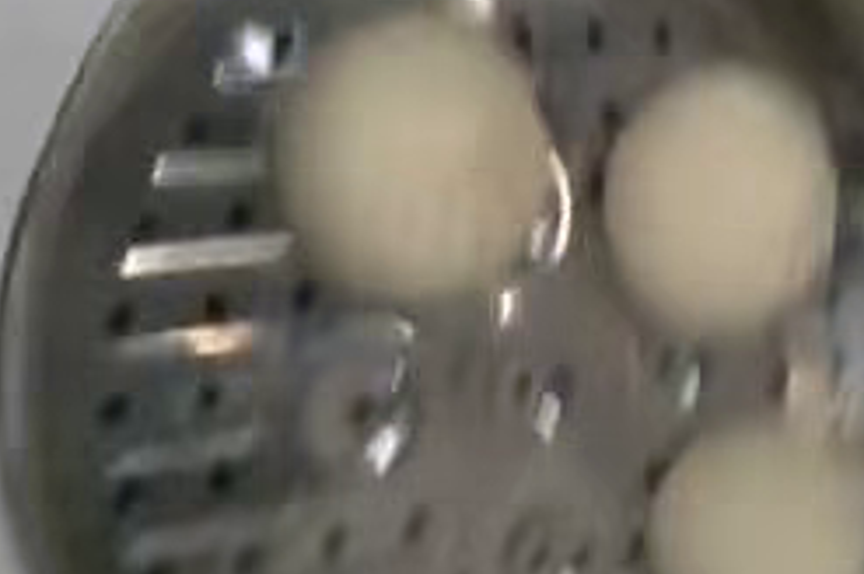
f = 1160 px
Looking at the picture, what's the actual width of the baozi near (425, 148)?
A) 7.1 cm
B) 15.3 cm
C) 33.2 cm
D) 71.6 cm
A
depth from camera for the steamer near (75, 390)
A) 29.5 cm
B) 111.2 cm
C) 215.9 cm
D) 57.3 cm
A
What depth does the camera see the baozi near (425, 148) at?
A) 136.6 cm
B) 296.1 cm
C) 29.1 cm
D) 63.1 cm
C
